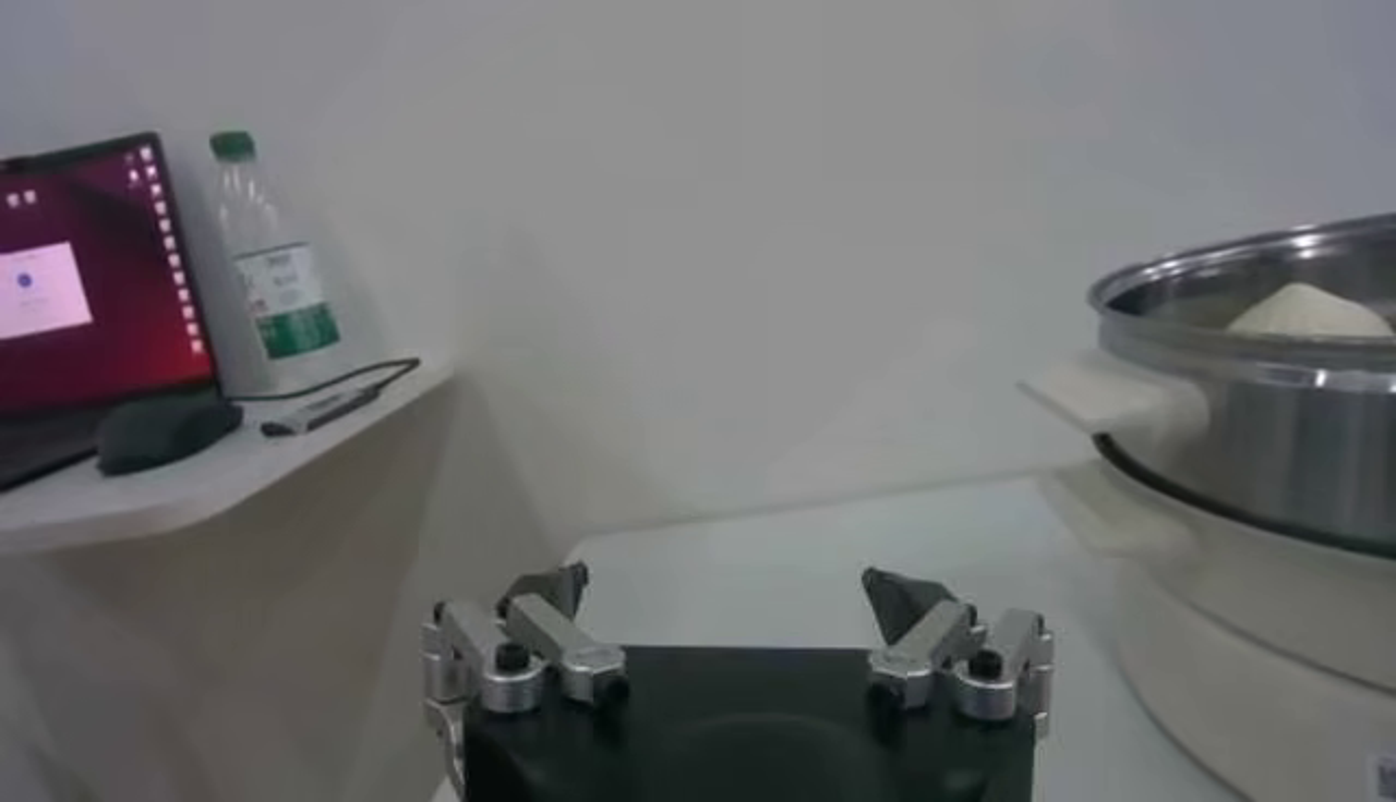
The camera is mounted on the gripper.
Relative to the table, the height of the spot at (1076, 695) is 0.0 inches.
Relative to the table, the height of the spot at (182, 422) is 9.1 inches.
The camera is 12.4 inches above the table.
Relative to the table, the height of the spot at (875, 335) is 6.0 inches.
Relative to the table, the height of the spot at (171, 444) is 8.6 inches.
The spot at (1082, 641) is 0.0 inches above the table.
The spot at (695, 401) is 4.7 inches above the table.
